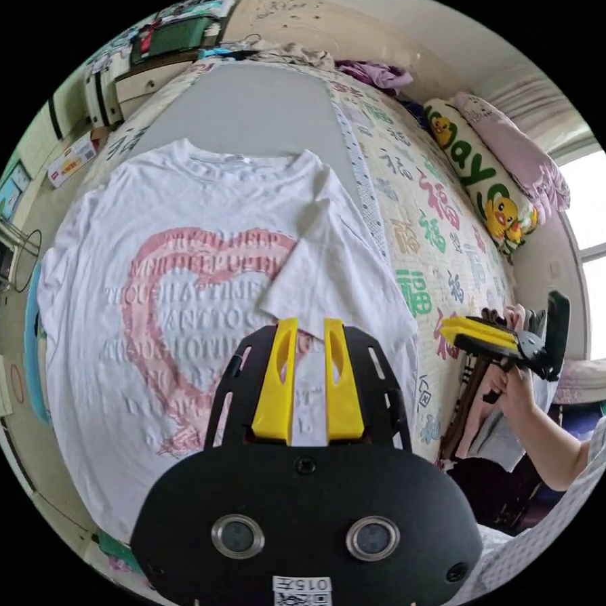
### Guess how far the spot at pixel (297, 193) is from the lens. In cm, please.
27.9 centimetres

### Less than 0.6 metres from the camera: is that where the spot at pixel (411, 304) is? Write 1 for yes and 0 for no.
1

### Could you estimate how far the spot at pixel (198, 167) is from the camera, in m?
0.234 metres

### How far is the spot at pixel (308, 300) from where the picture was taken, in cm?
24.3 centimetres

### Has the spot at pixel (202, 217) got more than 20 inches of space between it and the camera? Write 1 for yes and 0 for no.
0

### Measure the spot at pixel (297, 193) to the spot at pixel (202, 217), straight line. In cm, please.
15.0 centimetres

